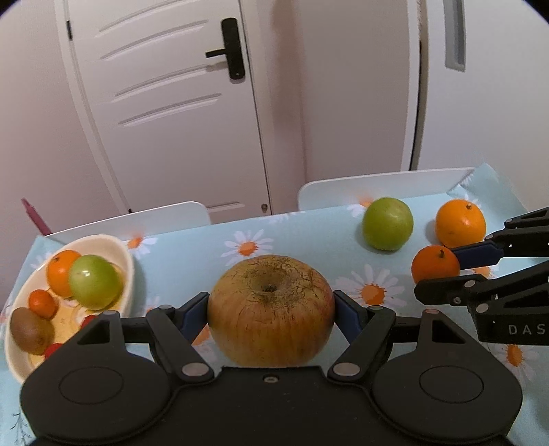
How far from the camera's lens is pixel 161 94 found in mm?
882

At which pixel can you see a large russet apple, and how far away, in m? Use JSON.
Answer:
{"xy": [271, 309], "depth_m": 0.111}

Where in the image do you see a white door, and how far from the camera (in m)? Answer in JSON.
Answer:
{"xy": [178, 103], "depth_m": 0.920}

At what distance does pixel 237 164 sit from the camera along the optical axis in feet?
3.78

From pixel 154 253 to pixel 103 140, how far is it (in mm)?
1063

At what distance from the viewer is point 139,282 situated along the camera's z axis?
0.24 m

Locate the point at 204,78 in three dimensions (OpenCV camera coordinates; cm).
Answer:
(-27.0, -64.9, 86.7)

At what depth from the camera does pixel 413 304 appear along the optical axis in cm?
18.9

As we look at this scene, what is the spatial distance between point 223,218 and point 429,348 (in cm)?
133.3

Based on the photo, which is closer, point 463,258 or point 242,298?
point 242,298

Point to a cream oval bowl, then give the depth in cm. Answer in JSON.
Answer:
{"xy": [125, 261], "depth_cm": 22.5}

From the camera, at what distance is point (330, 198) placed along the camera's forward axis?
0.29 m

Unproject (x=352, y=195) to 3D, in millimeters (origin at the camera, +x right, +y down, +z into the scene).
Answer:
(95, -50, 285)

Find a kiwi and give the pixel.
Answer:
(31,331)

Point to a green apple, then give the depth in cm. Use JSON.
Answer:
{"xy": [94, 281], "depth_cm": 18.8}

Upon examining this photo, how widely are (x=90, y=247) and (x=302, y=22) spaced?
87.9cm

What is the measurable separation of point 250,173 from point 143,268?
996 millimetres

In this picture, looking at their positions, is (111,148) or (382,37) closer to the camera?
(382,37)

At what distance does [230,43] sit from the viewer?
2.525 feet

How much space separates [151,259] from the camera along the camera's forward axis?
0.27m

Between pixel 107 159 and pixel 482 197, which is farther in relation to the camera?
pixel 107 159

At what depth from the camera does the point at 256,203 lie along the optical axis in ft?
4.31
